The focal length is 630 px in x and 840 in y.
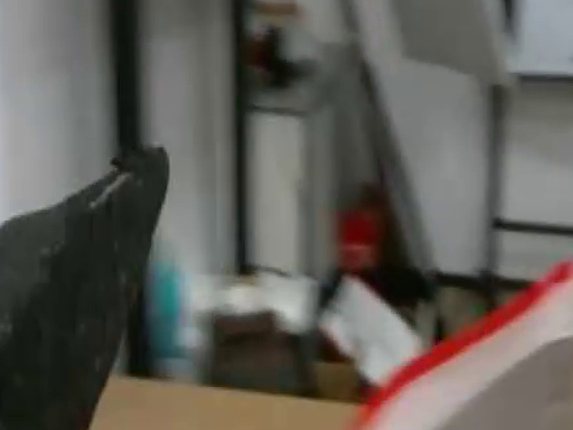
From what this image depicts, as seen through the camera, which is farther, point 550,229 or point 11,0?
point 550,229

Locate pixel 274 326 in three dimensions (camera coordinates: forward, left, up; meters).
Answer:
(1.156, 0.017, -0.146)

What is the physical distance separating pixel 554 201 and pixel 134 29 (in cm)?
245.3

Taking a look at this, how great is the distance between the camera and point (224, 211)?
150.3 cm

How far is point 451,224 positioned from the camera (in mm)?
2987

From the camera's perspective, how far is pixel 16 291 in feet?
0.294

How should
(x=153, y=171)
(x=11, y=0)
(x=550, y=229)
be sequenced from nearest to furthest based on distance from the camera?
(x=153, y=171)
(x=11, y=0)
(x=550, y=229)

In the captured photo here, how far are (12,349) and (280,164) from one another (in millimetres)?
1794

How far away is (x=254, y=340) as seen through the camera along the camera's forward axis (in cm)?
113.4

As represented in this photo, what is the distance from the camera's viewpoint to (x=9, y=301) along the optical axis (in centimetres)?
8.8

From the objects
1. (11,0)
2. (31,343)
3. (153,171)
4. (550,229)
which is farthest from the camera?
(550,229)

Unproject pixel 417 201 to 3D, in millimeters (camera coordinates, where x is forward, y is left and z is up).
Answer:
(2997, -632, 52)

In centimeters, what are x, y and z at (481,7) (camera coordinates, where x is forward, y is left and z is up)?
(151.3, -48.5, 38.9)

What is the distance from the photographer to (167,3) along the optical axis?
4.008 ft

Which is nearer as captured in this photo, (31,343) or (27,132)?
(31,343)

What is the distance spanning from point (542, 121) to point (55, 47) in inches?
94.18

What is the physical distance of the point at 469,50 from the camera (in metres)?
1.642

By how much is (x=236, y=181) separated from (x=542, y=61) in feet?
5.300

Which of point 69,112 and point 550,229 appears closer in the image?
point 69,112

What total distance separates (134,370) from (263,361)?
21.6 cm

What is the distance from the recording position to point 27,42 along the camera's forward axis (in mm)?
821

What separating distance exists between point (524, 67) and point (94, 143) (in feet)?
6.642

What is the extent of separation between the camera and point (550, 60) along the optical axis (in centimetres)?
248.4
